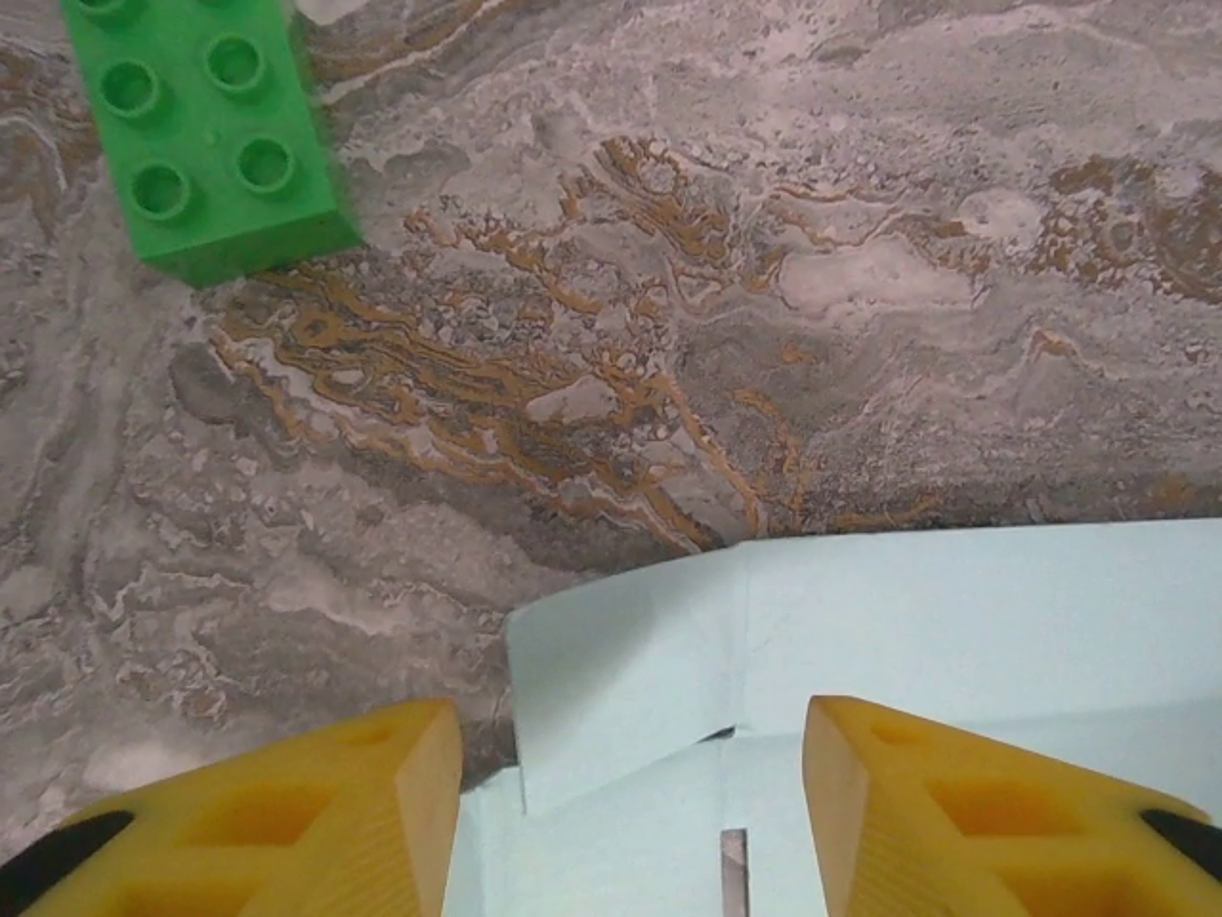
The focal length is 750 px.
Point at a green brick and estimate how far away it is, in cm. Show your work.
Position in the image: (209, 127)
Opposite edges: (106, 152), (312, 95)
Size in the image = sqrt((312 - 106)^2 + (152 - 95)^2) = 214 px
Physical size: about 3.2 cm
Depth = focal length * physical size / size in the image = 750 * 3.2 / 214 = 11.2 cm
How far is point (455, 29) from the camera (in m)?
0.140
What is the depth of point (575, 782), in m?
0.124
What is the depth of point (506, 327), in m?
0.140
